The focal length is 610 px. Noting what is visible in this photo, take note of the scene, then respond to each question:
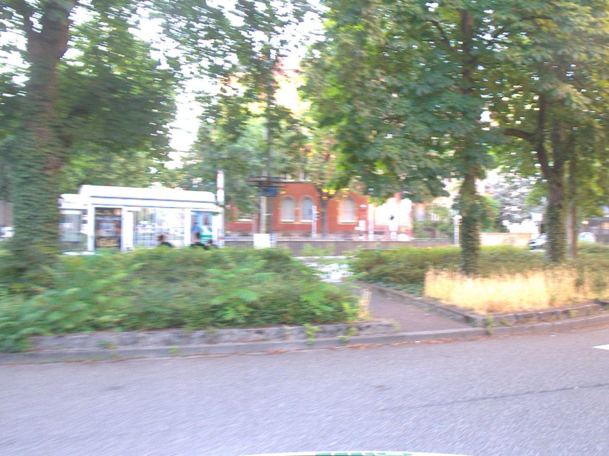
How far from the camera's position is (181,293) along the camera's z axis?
9304 millimetres

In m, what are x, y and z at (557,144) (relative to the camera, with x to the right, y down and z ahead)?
(6.82, -2.16, 16.32)

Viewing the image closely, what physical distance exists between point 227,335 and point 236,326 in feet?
0.70

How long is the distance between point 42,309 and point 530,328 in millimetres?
7302

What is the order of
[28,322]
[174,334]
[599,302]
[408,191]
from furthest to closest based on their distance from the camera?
[599,302] → [408,191] → [174,334] → [28,322]

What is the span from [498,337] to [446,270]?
4883 mm

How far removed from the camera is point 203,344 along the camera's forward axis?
7.91 metres

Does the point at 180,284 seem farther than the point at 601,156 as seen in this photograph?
No

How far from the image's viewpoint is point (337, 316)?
28.9 feet

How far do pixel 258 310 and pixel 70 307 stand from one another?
95.0 inches

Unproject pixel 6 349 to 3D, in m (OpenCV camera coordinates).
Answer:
(-3.48, 1.36, 7.37)

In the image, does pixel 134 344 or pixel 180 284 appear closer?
pixel 134 344

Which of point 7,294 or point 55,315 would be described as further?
point 7,294

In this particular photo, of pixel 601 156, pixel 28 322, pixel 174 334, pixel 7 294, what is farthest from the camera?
pixel 601 156

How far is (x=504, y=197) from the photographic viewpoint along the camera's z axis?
66.0 metres

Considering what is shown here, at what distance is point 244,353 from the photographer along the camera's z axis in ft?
25.8

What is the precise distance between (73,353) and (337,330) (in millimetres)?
3443

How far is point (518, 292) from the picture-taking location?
1057cm

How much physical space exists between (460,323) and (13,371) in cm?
641

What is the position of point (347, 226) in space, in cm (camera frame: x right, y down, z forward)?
(435, -16, 6177)

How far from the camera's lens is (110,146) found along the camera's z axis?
12.2 m

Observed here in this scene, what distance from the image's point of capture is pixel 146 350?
25.2 ft

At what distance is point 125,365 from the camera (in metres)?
7.21
